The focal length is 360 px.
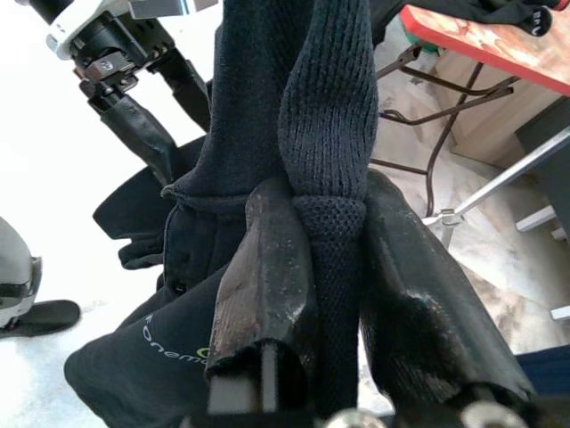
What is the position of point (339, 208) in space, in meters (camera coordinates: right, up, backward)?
(0.010, 0.000, -0.070)

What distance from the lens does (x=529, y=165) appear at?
33.86 inches

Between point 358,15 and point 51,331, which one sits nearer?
point 358,15

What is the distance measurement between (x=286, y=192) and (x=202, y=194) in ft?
0.199

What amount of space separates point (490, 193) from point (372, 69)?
99.5cm

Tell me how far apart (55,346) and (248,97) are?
34.20 inches

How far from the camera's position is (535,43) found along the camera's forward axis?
701 millimetres

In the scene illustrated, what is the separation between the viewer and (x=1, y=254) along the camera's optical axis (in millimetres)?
415

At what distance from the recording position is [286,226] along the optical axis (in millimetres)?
67

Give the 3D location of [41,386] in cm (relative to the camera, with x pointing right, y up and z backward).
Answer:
(-48.3, -34.8, -71.3)

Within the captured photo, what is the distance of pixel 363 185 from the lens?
0.075 m

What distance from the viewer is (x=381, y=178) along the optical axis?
8.2 cm

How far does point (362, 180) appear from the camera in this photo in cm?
7.5

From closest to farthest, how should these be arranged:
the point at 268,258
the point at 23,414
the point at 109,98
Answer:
the point at 268,258 → the point at 109,98 → the point at 23,414

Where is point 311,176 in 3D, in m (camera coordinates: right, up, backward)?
(0.005, 0.007, -0.073)

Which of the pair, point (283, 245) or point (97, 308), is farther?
point (97, 308)

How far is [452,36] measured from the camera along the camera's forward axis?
1.886 feet

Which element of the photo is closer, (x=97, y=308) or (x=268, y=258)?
(x=268, y=258)

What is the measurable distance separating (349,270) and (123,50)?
0.669 feet

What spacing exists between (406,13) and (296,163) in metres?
0.584

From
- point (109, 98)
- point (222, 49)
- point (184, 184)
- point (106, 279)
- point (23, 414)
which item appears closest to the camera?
point (222, 49)

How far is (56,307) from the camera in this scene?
748mm
